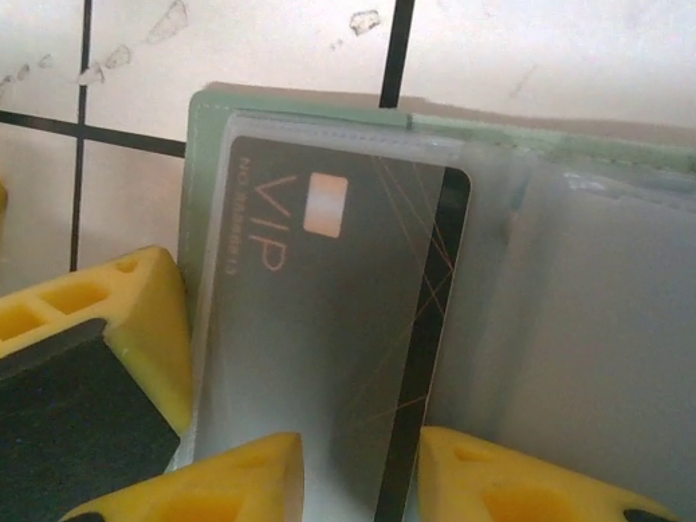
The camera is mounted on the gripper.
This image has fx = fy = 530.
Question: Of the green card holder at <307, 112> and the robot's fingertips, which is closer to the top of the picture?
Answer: The green card holder at <307, 112>.

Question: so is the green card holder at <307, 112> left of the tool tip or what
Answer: Yes.

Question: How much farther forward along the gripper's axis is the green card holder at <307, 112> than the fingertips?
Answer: Around 4.4 cm.

